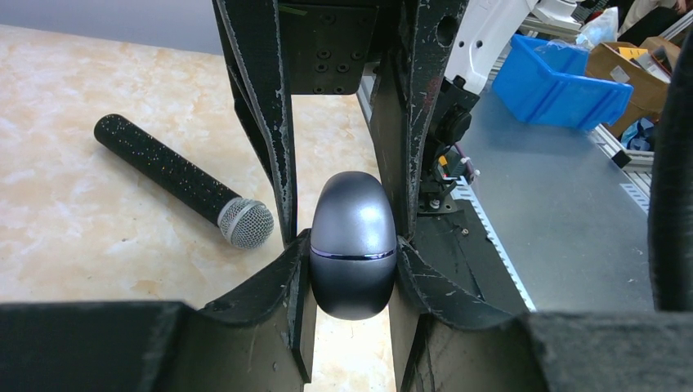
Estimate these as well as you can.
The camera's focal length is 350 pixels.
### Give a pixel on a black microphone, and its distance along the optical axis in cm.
(180, 184), 36.2cm

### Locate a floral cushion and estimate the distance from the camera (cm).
not in this picture

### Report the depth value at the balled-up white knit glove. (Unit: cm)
not in frame

